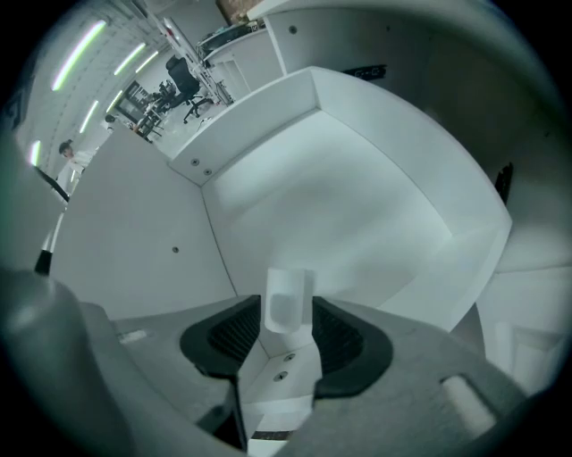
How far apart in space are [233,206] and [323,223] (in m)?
0.13

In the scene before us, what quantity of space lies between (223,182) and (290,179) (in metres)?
0.11

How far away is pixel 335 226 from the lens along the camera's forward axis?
146 millimetres

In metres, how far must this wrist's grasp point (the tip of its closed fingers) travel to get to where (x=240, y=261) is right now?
0.08

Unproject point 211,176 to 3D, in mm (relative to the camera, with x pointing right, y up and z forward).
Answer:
(-134, 89, 212)

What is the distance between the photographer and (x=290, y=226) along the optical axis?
15.9 cm

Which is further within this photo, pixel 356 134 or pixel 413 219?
pixel 356 134

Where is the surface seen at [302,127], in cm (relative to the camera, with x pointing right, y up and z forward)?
(2.4, 15.9, 18.6)

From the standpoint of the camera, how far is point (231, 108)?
0.14m

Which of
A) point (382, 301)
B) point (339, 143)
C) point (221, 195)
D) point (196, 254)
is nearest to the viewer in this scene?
point (382, 301)

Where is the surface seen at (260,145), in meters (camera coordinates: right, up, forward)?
(-0.044, 0.133, 0.199)

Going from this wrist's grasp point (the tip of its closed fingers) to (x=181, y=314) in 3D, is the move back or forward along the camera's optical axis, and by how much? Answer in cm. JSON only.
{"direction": "back", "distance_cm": 5.3}

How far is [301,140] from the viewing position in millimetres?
181

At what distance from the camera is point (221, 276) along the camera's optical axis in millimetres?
157

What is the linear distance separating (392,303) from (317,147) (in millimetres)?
214

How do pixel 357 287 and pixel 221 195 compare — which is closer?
pixel 357 287

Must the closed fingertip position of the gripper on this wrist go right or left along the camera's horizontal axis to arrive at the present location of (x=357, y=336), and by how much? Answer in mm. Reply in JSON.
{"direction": "right", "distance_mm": 42}

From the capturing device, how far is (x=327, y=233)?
0.15 metres

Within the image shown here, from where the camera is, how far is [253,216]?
0.576 feet

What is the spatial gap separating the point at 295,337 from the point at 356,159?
23.1 cm

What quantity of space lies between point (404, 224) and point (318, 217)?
0.10 m

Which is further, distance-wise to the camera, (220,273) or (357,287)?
(220,273)

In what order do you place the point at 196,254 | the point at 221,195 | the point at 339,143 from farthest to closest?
the point at 221,195 → the point at 339,143 → the point at 196,254

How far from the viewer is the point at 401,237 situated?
0.404 ft

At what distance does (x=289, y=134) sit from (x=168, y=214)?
8.00 inches

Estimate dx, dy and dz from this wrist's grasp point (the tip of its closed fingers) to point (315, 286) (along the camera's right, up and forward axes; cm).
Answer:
(3.7, -1.3, 3.2)

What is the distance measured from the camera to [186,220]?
151 millimetres
